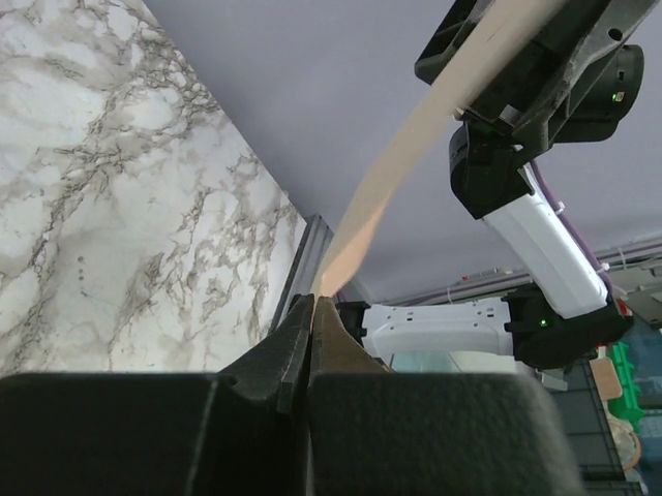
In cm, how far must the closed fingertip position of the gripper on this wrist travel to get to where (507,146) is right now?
25.5

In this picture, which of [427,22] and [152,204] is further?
[427,22]

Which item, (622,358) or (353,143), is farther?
(622,358)

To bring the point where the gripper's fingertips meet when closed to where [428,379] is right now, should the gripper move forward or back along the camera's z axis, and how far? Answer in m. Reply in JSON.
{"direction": "back", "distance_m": 0.115}

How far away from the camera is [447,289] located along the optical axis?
919 millimetres

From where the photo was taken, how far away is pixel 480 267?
34.73 inches

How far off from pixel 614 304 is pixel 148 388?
51.0 cm

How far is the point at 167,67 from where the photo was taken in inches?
23.28

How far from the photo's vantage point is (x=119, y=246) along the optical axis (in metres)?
0.450

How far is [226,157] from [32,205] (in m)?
0.313

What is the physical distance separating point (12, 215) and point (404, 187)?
0.589 metres

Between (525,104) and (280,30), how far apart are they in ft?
1.576

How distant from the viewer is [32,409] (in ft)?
0.105

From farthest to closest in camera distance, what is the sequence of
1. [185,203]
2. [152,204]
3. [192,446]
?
1. [185,203]
2. [152,204]
3. [192,446]

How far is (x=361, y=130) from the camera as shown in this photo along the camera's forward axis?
27.69 inches

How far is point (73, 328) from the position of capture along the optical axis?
38.5 cm

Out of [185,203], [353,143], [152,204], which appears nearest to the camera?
[152,204]

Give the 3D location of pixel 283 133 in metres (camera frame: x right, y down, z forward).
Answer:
(-0.091, -0.215, 0.729)

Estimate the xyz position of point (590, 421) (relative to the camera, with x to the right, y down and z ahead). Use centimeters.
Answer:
(130.5, 85.9, 204.7)

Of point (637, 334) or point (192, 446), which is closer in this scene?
point (192, 446)

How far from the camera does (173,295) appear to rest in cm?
49.7

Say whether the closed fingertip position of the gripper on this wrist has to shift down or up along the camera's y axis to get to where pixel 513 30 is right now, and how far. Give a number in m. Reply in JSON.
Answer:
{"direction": "up", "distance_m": 0.149}

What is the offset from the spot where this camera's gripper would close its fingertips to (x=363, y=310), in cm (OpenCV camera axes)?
(4.9, 6.5, 44.5)

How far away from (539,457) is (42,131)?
511 millimetres

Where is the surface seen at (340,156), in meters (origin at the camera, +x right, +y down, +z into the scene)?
(0.012, -0.177, 0.746)

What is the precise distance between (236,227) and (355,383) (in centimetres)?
61.7

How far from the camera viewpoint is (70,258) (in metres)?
0.401
